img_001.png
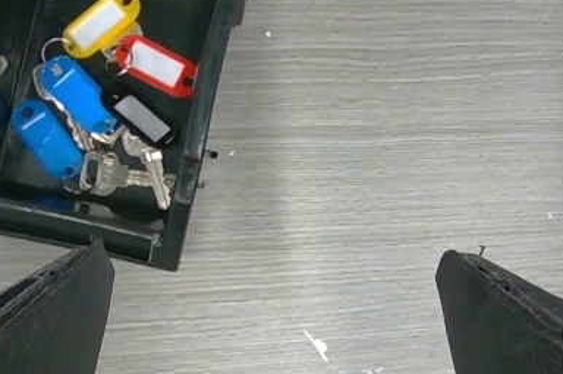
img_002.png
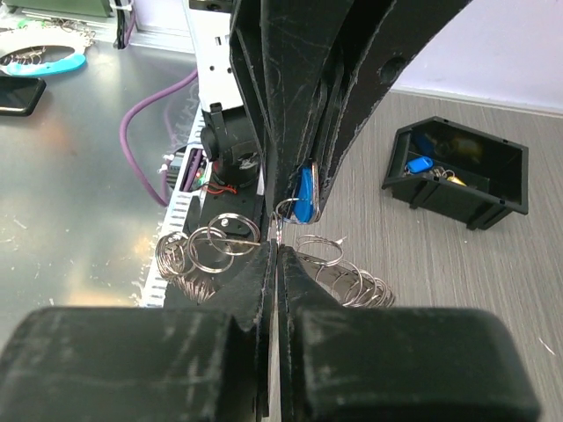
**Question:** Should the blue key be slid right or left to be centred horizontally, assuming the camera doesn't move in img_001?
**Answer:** Right

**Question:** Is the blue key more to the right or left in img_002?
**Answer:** Right

